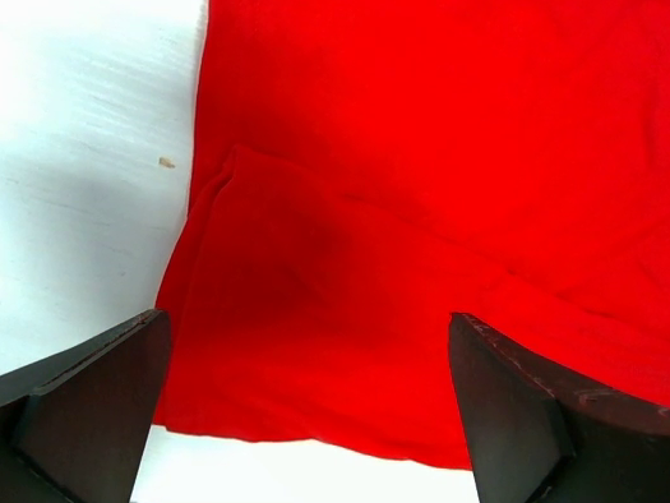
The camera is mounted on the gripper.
the surface at [544, 292] compared to the surface at [462, 494], nearer	the surface at [544, 292]
camera range to the surface at [77, 418]	10 cm
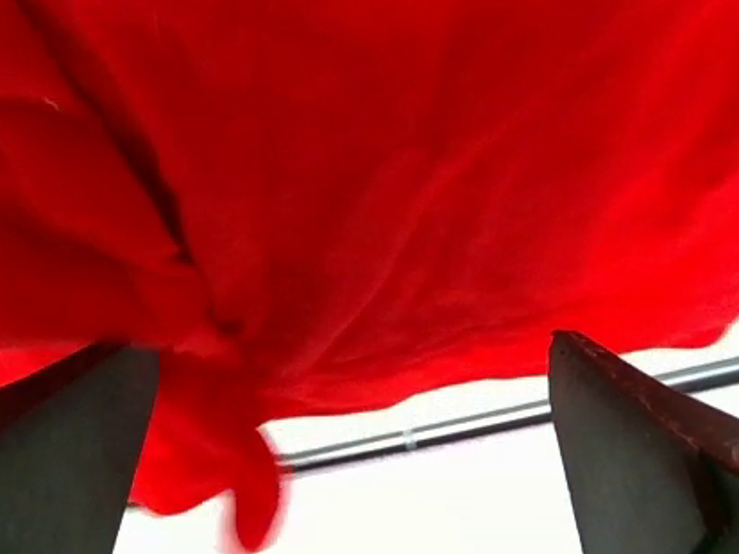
the surface at [684, 34] compared to the surface at [315, 401], nearer	the surface at [684, 34]
camera range to the surface at [458, 211]	14 cm
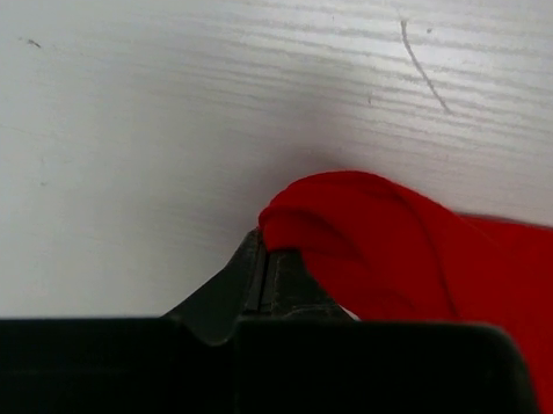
camera range to the surface at [404, 178]	18 cm
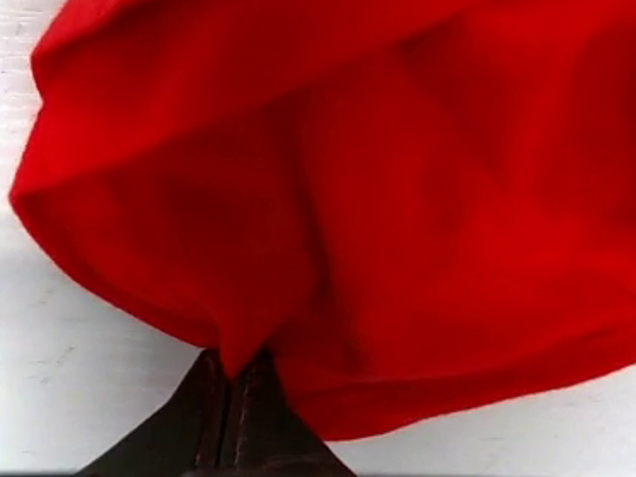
camera range to the surface at [425, 99]	11 cm
